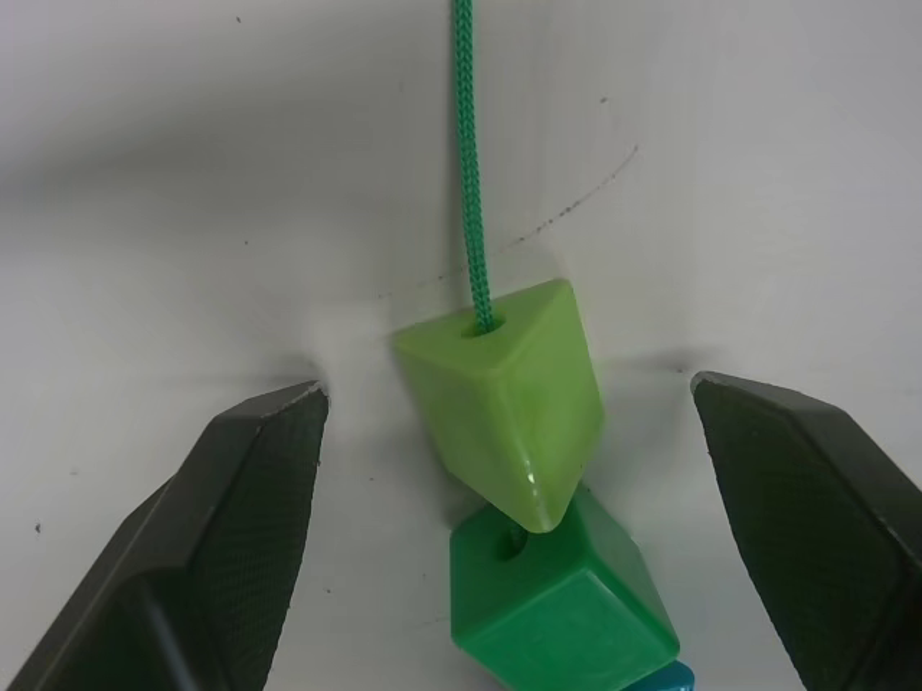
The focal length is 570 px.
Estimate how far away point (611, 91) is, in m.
0.09
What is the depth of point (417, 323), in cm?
10.2
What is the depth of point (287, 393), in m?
0.09
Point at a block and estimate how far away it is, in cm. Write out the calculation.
Location: (507, 396)
Opposite edges: (488, 334), (552, 528)
Span in the image = sqrt((552 - 488)**2 + (528 - 334)**2) = 204 px
True span ~ 3.0 cm
Depth = focal length * true span / span in the image = 570 * 3.0 / 204 = 8.4 cm
